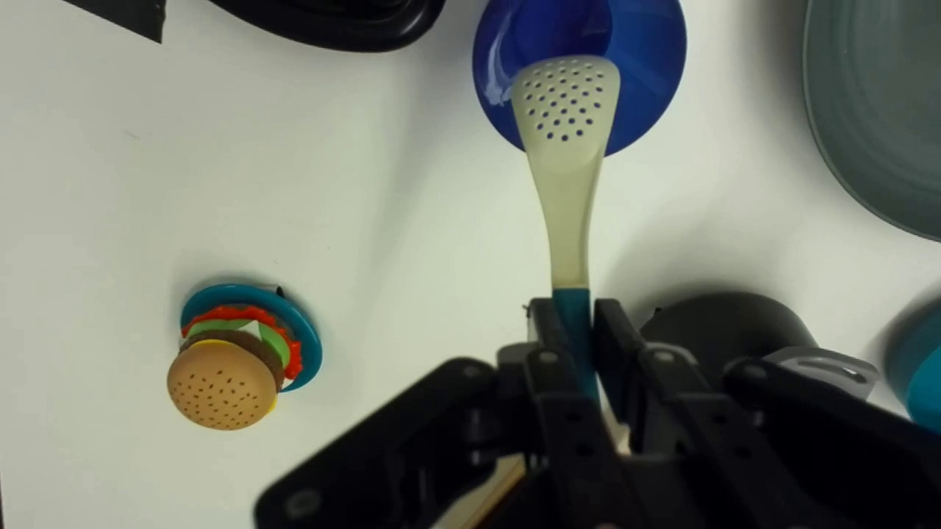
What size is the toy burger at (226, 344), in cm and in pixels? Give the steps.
True span ≈ 9.4 cm
Edges: (191, 298), (273, 404)
Span in pixels = √((273 − 191)² + (404 − 298)²) = 134 px
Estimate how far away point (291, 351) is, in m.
0.373
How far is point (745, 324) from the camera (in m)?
0.312
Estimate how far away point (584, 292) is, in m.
0.171
